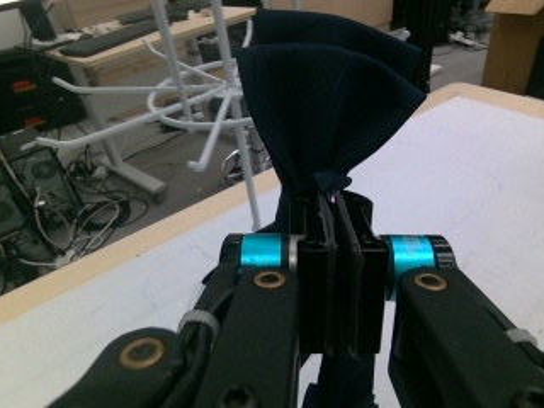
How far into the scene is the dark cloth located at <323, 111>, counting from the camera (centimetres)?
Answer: approx. 10.0 centimetres
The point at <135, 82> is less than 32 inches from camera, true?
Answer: no
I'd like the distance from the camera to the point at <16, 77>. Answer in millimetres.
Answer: approx. 2246 millimetres
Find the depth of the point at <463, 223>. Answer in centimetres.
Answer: approx. 39.3 centimetres
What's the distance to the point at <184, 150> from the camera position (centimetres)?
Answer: approx. 205.8 centimetres
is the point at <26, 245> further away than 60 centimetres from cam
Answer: yes
